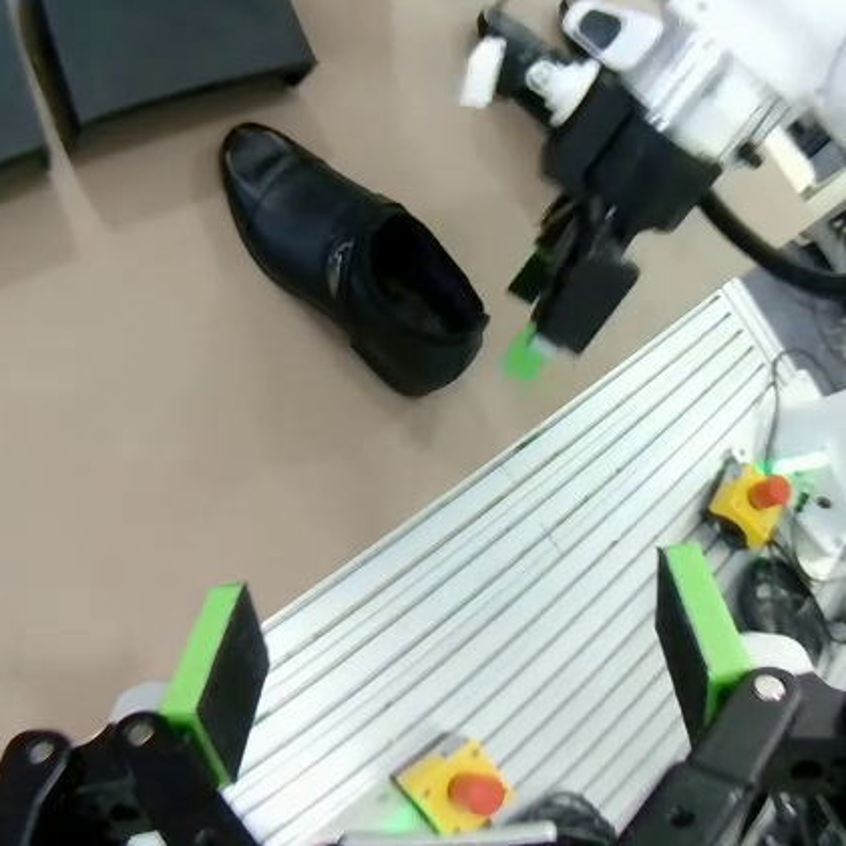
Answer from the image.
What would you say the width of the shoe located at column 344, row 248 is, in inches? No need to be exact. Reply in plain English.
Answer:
Maybe 4 inches.
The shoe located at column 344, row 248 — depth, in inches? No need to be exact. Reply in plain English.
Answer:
Maybe 20 inches.
